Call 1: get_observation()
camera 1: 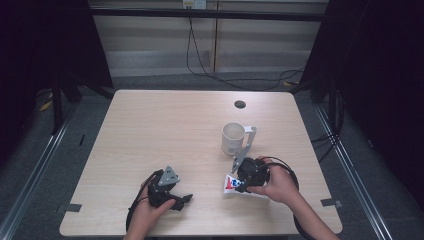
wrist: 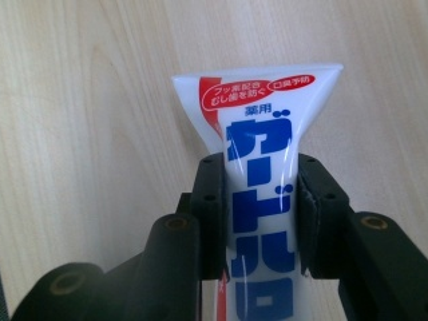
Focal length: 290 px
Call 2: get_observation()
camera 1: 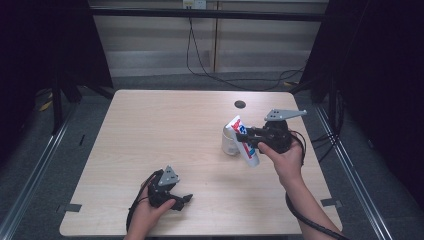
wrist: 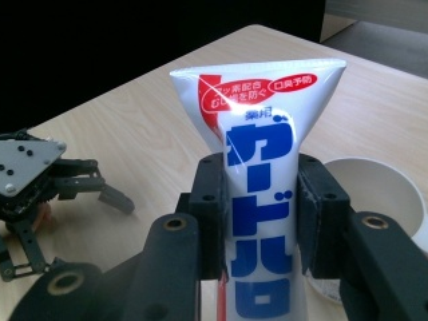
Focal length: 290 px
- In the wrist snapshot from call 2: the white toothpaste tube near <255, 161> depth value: 0.087 m
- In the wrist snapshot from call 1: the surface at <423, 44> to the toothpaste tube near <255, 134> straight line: 0.111 m
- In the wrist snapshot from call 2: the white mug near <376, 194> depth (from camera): 0.209 m
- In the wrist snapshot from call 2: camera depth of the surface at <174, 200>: 0.344 m
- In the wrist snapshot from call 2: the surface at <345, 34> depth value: 1.902 m
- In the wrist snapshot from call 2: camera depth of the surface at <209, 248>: 0.077 m
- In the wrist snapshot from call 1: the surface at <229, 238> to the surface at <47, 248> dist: 0.104 m
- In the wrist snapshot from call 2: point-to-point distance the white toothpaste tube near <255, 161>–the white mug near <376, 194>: 0.165 m
